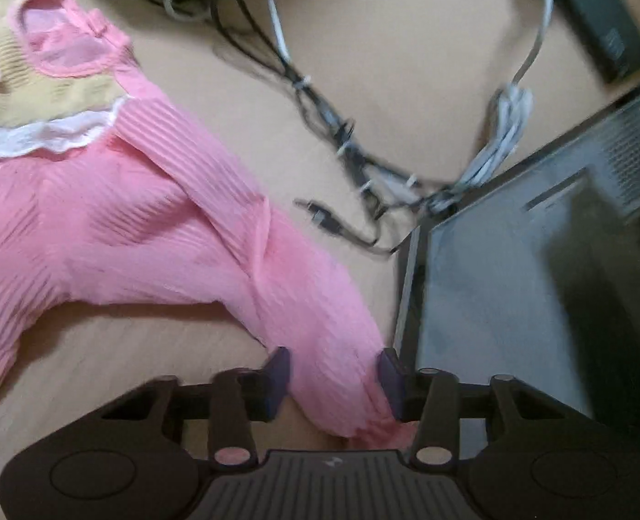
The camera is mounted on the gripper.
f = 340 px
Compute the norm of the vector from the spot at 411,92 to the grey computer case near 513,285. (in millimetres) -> around 240 mm
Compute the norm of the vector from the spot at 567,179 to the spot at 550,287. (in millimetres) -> around 116 mm
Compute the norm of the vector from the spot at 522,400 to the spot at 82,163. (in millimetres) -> around 179 mm
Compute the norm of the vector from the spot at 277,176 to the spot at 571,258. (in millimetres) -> around 215 mm
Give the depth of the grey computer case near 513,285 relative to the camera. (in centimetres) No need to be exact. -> around 18 cm
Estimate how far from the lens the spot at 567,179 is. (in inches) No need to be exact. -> around 8 in
